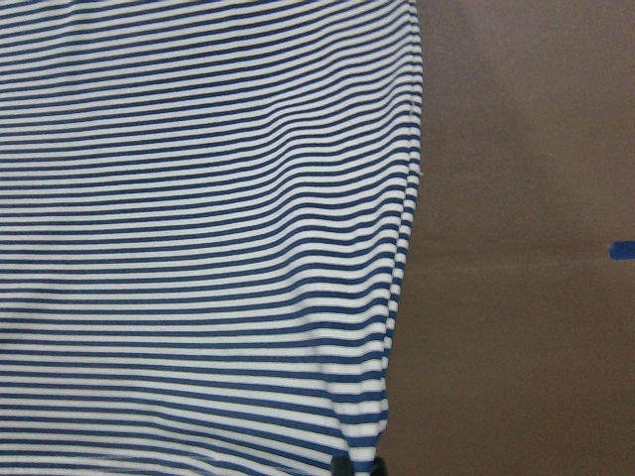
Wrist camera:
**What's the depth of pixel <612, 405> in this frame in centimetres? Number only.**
26.2

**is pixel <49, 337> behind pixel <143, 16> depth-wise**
Nope.

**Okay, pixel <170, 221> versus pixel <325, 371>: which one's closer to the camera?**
pixel <325, 371>

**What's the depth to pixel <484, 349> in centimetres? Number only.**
27.2

